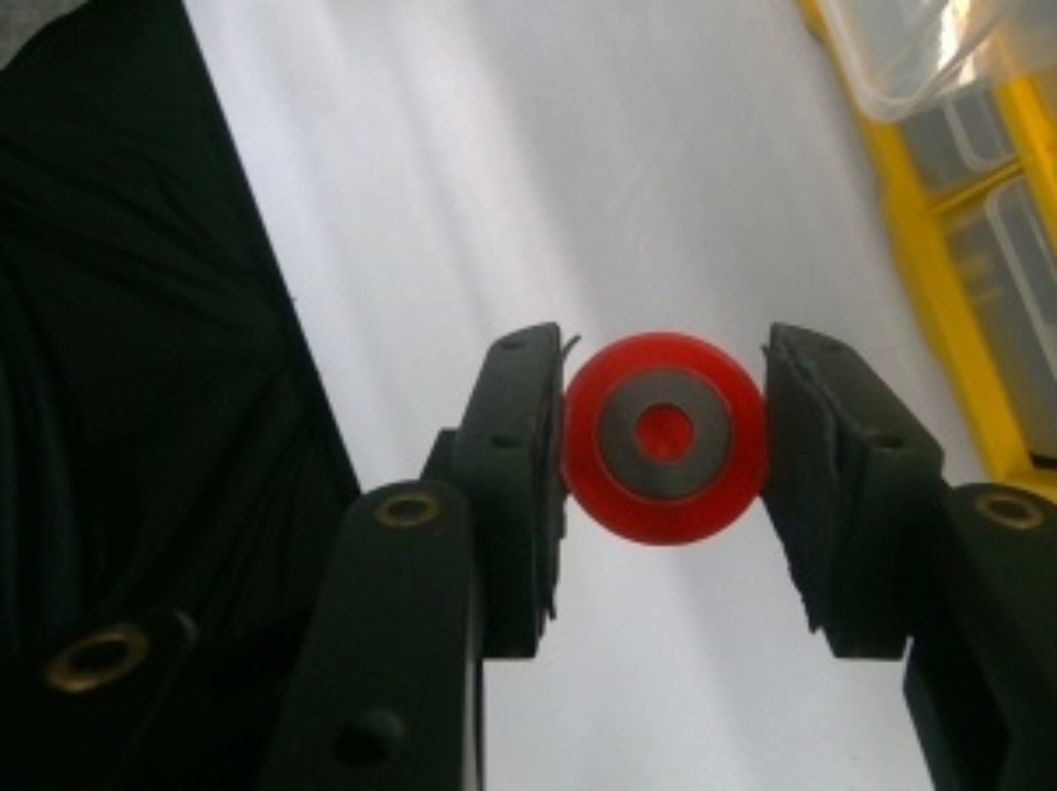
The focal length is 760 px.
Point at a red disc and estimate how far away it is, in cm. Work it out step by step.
Pixel: (663, 411)
Endpoints: (565, 439), (764, 439)
Size in pixels = 764 - 565 = 199 px
Real size ≈ 2.3 cm
Distance from the camera = focal length × real size / size in pixels = 760 × 2.3 / 199 = 8.8 cm
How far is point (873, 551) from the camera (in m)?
0.07
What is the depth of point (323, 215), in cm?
36.3
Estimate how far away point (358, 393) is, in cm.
36.0
